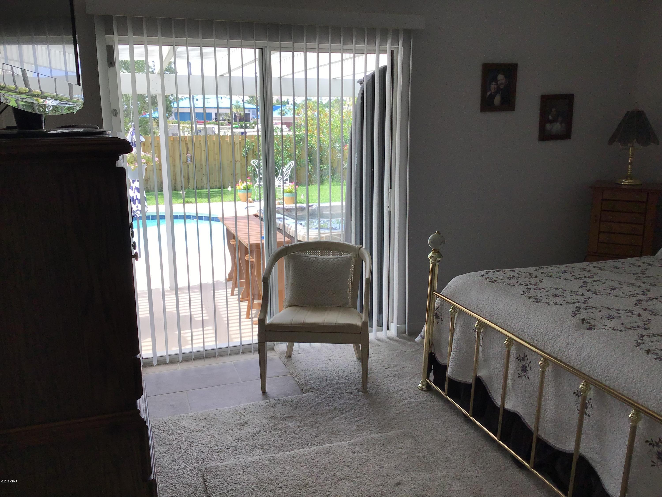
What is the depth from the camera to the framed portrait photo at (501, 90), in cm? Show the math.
Edges: (498, 63), (498, 111)
Actual size across the line of sight: about 32.8 cm
Size in pixels = 111 - 63 = 48 px
Focal length: about 590 px
Depth = focal length * actual size / size in pixels = 590 * 32.8 / 48 = 403.2 cm
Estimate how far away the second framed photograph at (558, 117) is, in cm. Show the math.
Edges: (556, 94), (556, 139)
Actual size across the line of sight: about 32.6 cm
Size in pixels = 139 - 94 = 45 px
Depth = focal length * actual size / size in pixels = 590 * 32.6 / 45 = 427.4 cm
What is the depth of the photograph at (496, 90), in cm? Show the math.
Edges: (498, 63), (498, 111)
Actual size across the line of sight: about 32.9 cm
Size in pixels = 111 - 63 = 48 px
Depth = focal length * actual size / size in pixels = 590 * 32.9 / 48 = 404.4 cm
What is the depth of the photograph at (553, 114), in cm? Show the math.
Edges: (555, 94), (555, 139)
Actual size across the line of sight: about 32.4 cm
Size in pixels = 139 - 94 = 45 px
Depth = focal length * actual size / size in pixels = 590 * 32.4 / 45 = 424.8 cm
